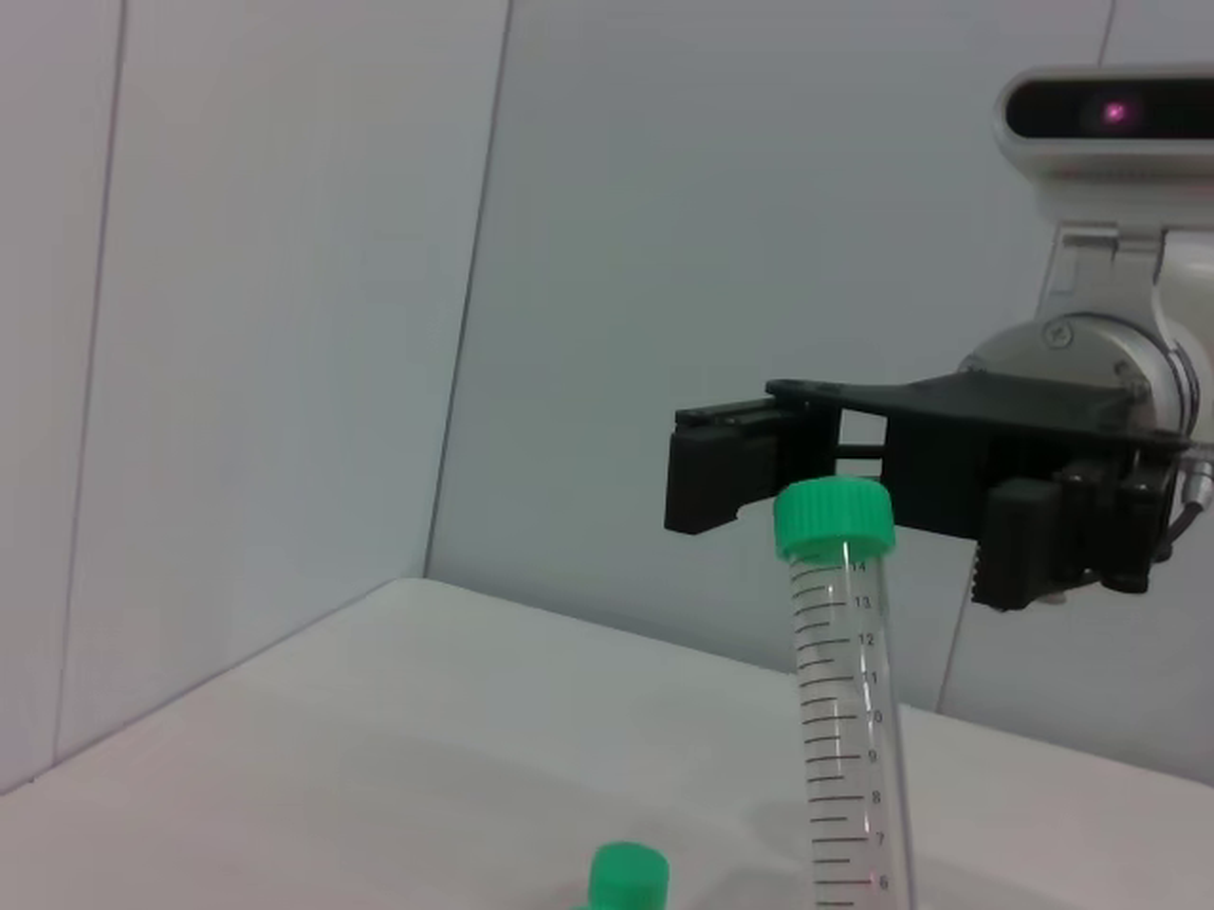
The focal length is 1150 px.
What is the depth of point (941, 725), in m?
0.784
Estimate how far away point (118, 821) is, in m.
0.485
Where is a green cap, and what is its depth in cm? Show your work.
Location: (630, 873)
Edges: (590, 875), (668, 875)
Apparent span = 668 - 590 = 78 px
Physical span ≈ 2.0 cm
Depth = focal length × physical span / apparent span = 1150 × 2.0 / 78 = 29.5 cm
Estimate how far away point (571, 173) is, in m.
0.819
